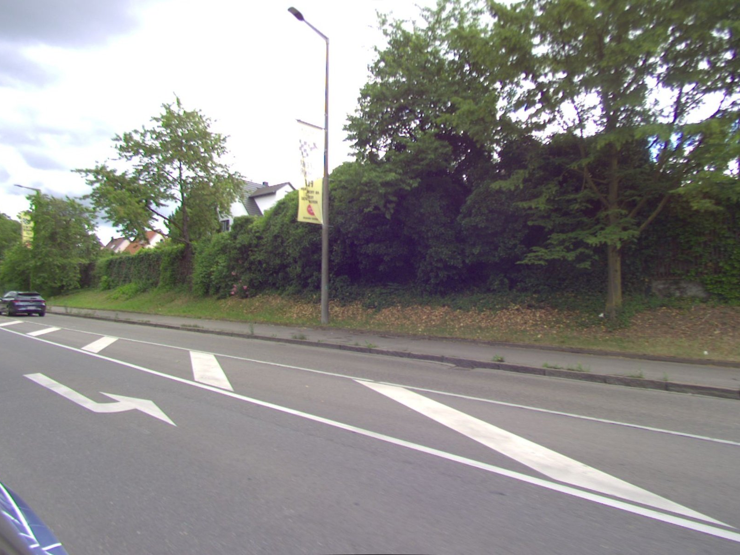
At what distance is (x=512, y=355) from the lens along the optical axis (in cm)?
1051

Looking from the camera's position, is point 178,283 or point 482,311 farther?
point 178,283

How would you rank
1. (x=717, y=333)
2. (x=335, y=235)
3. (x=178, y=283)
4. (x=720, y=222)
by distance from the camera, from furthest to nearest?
1. (x=178, y=283)
2. (x=335, y=235)
3. (x=720, y=222)
4. (x=717, y=333)

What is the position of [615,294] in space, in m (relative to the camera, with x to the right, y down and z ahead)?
(7.36, 0.50, 13.63)

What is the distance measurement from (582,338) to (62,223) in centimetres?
4736

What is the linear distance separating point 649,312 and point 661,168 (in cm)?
387

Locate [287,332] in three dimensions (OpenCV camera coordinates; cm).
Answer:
(-290, 188, 1640)

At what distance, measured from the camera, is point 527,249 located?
46.5ft

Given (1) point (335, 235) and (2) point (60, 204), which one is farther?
(2) point (60, 204)

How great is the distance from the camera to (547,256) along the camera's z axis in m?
15.0

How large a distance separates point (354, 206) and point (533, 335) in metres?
7.13

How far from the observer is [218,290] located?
1073 inches

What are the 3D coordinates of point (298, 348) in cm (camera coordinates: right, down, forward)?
(-200, 191, 1287)

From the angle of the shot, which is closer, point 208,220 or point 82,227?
point 208,220

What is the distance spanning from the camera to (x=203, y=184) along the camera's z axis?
28.5 metres

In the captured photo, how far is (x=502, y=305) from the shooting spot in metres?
15.0

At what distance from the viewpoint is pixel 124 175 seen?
2689 centimetres

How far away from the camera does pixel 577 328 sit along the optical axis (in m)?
12.5

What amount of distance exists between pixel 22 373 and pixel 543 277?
13512 mm

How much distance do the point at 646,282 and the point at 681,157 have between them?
3.63 metres

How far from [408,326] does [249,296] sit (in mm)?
11187

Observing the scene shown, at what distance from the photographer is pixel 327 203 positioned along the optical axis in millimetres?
17479

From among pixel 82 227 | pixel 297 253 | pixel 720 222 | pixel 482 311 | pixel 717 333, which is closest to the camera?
pixel 717 333
